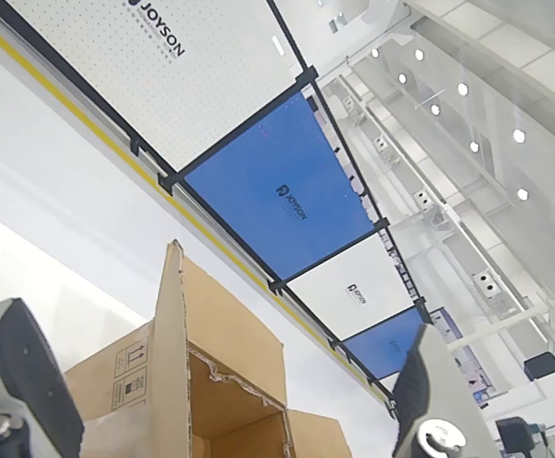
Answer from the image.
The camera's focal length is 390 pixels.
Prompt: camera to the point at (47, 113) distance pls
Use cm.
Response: 190.0 cm.

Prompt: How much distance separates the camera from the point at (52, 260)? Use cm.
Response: 54.2 cm.

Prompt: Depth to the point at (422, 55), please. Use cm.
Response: 782.4 cm.

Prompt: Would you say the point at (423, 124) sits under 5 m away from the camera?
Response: No.

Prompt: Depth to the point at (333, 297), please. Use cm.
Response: 369.4 cm.

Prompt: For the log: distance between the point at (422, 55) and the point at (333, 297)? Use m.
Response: 5.850 m.

